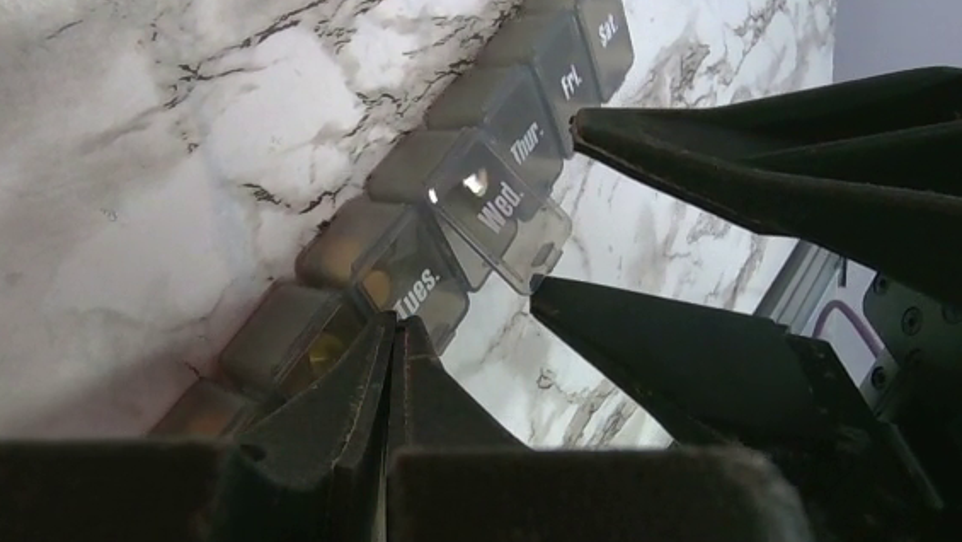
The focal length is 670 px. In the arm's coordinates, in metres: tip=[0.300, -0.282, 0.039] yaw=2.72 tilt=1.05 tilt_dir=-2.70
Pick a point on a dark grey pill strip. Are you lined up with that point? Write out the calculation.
Dark grey pill strip: at (506, 130)
Going straight down, the gripper lands at: (313, 312)
Offset right in the image ≈ 0.050 m
Offset up in the image ≈ 0.044 m
Image right, in the arm's axes = (cos(yaw), sin(yaw)) = (cos(2.72), sin(2.72)) = (-0.912, 0.409)
Image up, in the arm's axes = (-sin(yaw), cos(yaw)) = (-0.409, -0.912)
Move = offset right × image right + offset up × image up = 0.050 × (-0.912, 0.409) + 0.044 × (-0.409, -0.912) = (-0.064, -0.020) m
Goal = tip + move = (0.300, -0.282) + (-0.064, -0.020) = (0.236, -0.302) m
Length of the move = √((-0.064)² + (-0.020)²) = 0.067 m
Lined up (within 0.02 m)? 0.067 ≥ 0.02, so no
